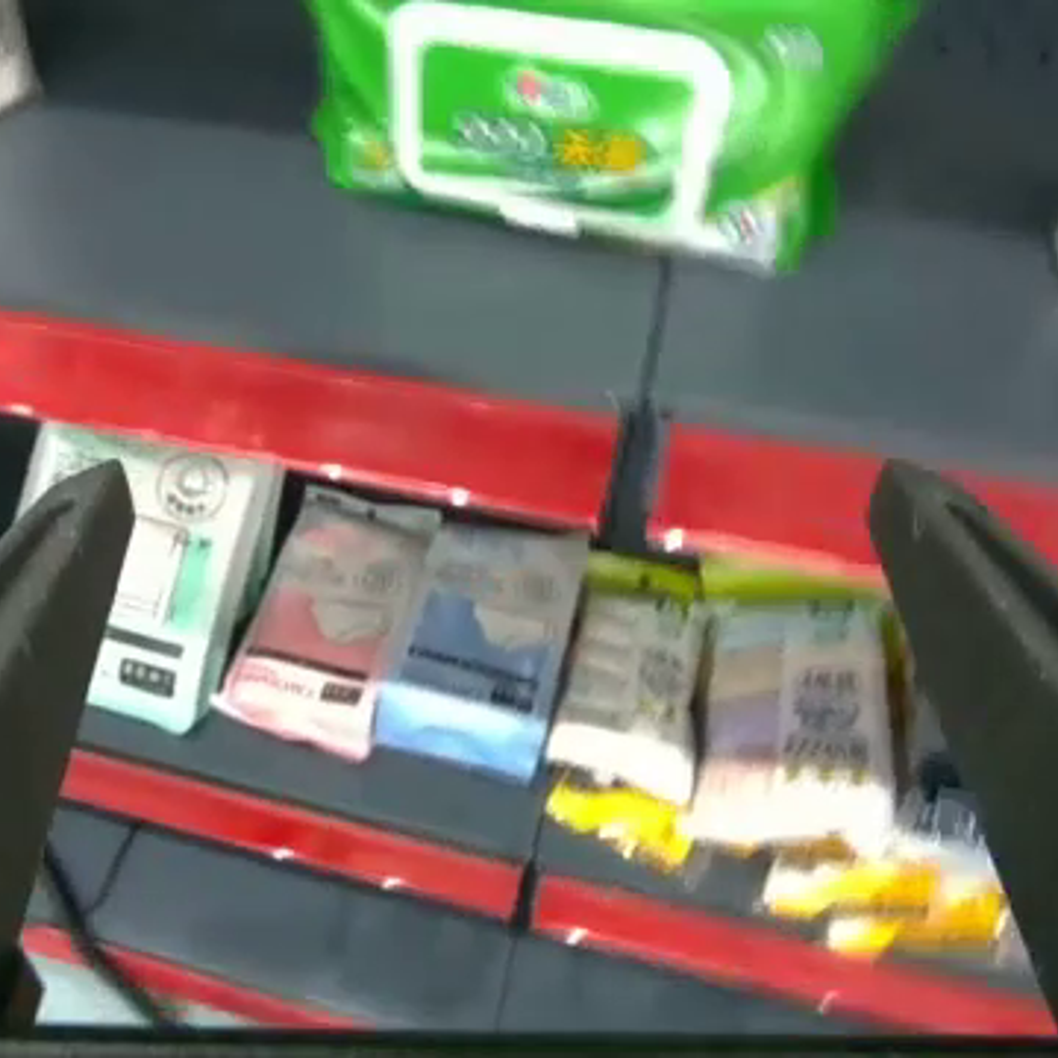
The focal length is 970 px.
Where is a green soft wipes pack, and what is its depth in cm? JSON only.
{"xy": [630, 119], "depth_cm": 33.0}
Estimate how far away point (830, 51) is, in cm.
30.1
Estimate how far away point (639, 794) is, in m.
0.65
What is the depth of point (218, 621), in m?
0.69
